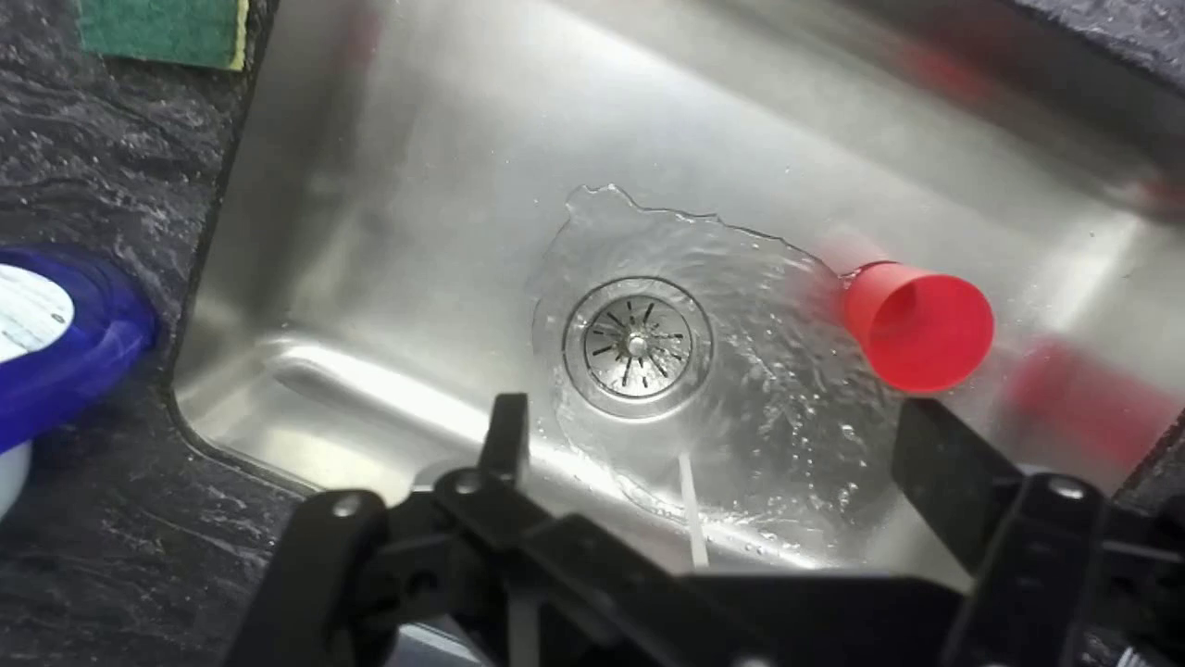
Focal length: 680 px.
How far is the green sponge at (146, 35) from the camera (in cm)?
30.5
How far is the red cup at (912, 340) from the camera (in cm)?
41.9
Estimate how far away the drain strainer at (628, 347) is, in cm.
51.2
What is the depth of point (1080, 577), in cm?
8.8
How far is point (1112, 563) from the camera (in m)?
0.11
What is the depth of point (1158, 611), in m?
0.11
